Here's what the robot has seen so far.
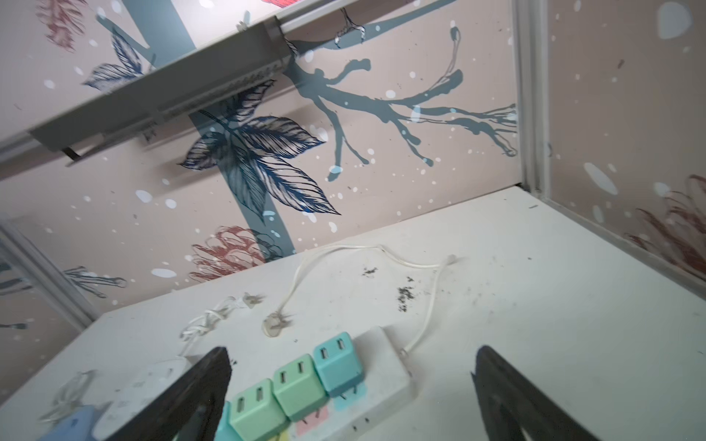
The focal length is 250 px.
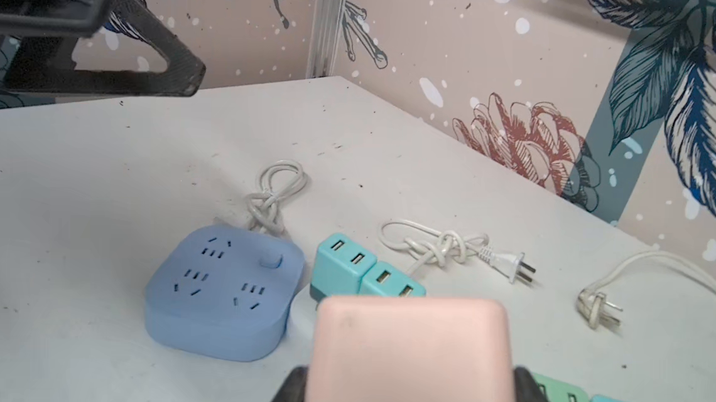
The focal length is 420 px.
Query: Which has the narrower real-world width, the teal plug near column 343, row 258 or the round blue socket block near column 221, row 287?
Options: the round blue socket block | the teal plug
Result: the teal plug
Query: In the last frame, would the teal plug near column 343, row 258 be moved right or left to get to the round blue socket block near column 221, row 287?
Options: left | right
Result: left
